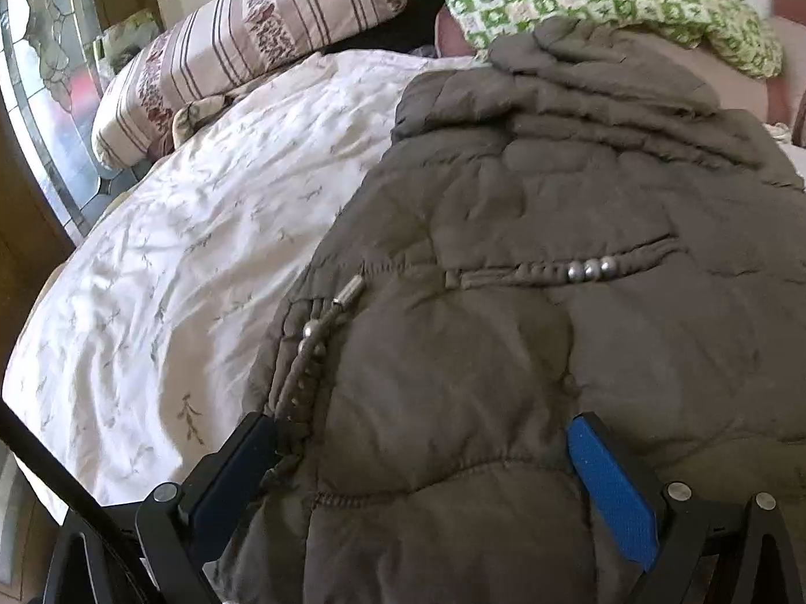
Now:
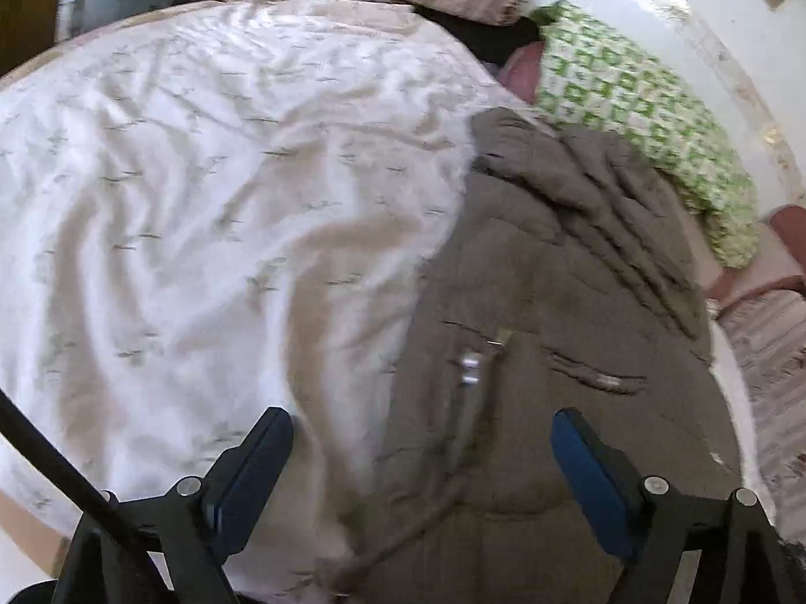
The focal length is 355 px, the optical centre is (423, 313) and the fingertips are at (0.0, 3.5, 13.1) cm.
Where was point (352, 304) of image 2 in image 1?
[233, 325]
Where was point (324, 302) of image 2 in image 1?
[208, 334]
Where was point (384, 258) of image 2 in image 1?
[278, 275]
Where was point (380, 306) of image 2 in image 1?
[261, 316]
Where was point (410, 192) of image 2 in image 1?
[323, 205]
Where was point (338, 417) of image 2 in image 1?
[218, 421]
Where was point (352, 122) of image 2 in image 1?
[268, 181]
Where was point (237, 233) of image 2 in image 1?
[165, 317]
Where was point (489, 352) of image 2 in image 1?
[328, 312]
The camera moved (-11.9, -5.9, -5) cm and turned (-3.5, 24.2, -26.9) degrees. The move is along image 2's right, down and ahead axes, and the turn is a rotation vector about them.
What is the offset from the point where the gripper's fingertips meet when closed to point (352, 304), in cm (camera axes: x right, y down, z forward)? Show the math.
Same point in image 1: (233, 325)
Lens distortion: too large to triangulate
Estimated depth ~ 16.5 cm
Right of the camera = (x - centre x) * depth / focal length = (352 - 423) * 16.5 / 355 = -3.3 cm
Down from the camera = (y - centre y) * depth / focal length = (304 - 313) * 16.5 / 355 = -0.4 cm
Offset = (right, down, depth) - fingertips = (-3.3, -0.4, 16.5) - (0.0, 3.5, 13.1) = (-3.3, -3.9, 3.4) cm
Between the fingers? no
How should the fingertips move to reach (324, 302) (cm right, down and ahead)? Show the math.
Same point in image 1: (208, 334)
Lens distortion: too large to triangulate
Estimated depth ~ 15.4 cm
Right of the camera = (x - centre x) * depth / focal length = (324 - 423) * 15.4 / 355 = -4.3 cm
Down from the camera = (y - centre y) * depth / focal length = (302 - 313) * 15.4 / 355 = -0.5 cm
Offset = (right, down, depth) - fingertips = (-4.3, -0.5, 15.4) - (0.0, 3.5, 13.1) = (-4.3, -4.0, 2.3) cm
Between the fingers? no
